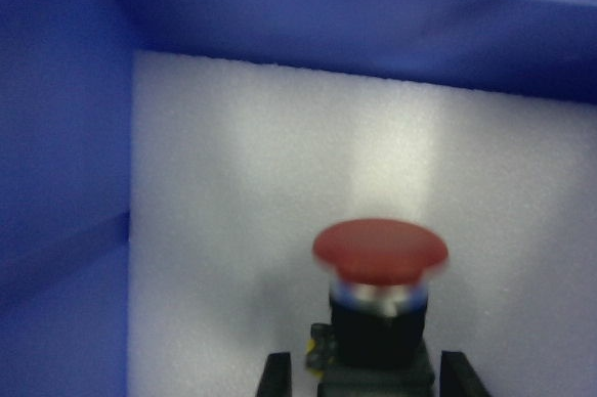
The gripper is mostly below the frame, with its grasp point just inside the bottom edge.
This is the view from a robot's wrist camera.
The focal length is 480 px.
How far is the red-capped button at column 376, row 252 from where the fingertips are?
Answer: 4.6 cm.
